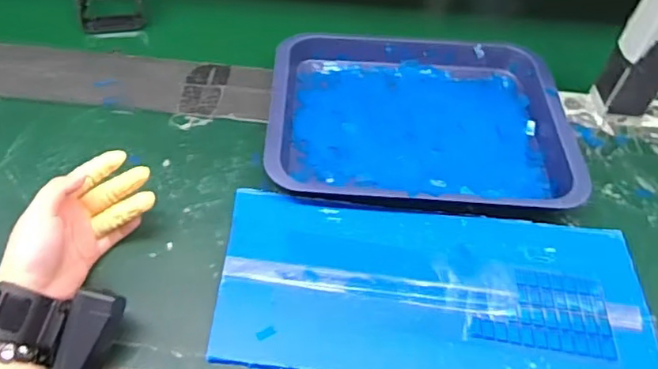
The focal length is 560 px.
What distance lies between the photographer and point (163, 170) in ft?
1.724

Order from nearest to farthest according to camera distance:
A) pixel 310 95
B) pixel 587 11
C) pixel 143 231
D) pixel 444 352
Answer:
pixel 444 352 < pixel 143 231 < pixel 310 95 < pixel 587 11

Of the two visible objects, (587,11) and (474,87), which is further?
(587,11)

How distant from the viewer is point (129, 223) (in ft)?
1.507

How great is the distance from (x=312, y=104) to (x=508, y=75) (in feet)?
0.732

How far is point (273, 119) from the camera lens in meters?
0.532

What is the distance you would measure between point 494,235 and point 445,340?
11.0 cm

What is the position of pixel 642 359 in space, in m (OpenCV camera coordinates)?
(0.225, 0.124, 0.451)

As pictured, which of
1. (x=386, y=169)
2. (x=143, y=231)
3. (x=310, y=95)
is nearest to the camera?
(x=143, y=231)

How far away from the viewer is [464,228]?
1.672ft

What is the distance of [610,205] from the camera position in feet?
1.787

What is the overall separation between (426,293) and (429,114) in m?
0.197

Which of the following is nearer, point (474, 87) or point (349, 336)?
point (349, 336)

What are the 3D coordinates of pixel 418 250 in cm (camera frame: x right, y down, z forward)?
(7.4, 5.3, 49.6)

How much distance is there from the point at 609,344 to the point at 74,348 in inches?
15.24

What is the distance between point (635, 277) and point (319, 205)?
25.8 cm

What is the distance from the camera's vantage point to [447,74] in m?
0.633

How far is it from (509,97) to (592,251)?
0.188 metres

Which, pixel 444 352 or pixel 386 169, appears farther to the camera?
pixel 386 169

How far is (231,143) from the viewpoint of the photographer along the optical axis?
549 mm

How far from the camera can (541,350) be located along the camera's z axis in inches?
17.67

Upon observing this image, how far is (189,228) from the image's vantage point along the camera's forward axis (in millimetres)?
492

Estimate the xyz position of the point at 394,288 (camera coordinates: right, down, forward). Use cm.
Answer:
(4.9, 7.9, 46.1)
